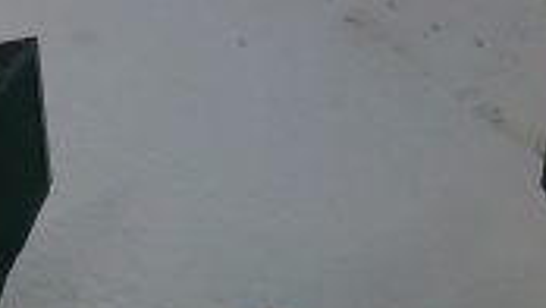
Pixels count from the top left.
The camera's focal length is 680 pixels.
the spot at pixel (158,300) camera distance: 14.9 centimetres
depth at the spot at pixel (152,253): 15.7 centimetres
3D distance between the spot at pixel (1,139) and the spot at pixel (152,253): 7.2 centimetres
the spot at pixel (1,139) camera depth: 8.9 centimetres
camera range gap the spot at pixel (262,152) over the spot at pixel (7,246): 8.7 centimetres
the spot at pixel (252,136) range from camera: 18.4 centimetres
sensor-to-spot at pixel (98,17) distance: 21.2 centimetres
